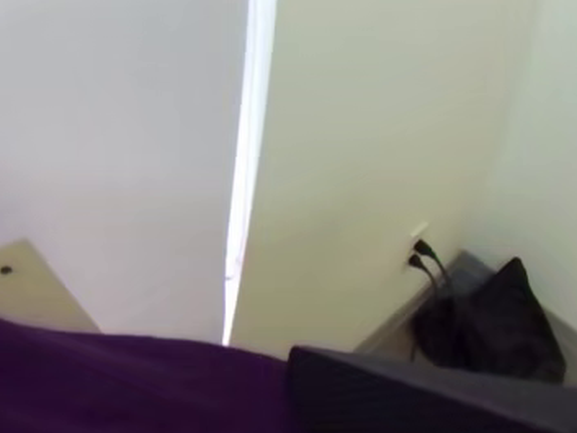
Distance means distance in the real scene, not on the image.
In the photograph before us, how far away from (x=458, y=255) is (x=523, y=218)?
0.198m

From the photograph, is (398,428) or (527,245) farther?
(527,245)

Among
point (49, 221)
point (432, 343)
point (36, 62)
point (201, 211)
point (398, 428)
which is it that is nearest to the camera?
point (398, 428)

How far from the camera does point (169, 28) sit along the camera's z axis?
40.9 cm

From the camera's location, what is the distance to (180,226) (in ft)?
1.745

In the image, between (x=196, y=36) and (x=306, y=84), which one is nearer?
(x=196, y=36)

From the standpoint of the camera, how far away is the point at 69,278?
454mm

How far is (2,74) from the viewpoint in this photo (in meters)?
0.320

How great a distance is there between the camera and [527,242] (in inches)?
52.18

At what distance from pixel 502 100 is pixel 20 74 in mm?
1010

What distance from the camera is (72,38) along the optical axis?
34.7 cm

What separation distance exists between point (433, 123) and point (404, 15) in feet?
0.807

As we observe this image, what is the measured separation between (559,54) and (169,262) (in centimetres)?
101.9

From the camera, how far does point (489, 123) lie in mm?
1093

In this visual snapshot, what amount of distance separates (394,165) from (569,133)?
63.3 centimetres

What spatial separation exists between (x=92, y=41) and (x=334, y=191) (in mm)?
400

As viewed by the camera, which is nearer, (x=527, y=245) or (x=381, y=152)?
(x=381, y=152)

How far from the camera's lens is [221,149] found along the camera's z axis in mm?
522

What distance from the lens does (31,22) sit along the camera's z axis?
318 millimetres

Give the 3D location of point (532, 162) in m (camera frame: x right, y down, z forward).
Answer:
(0.591, -0.122, 1.247)

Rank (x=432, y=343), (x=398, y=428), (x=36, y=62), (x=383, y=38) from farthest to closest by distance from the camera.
(x=432, y=343) > (x=383, y=38) > (x=36, y=62) > (x=398, y=428)

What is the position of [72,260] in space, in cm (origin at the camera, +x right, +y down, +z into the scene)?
(-17.9, 3.8, 44.5)

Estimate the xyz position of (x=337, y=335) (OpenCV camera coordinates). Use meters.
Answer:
(0.095, 0.213, 1.008)
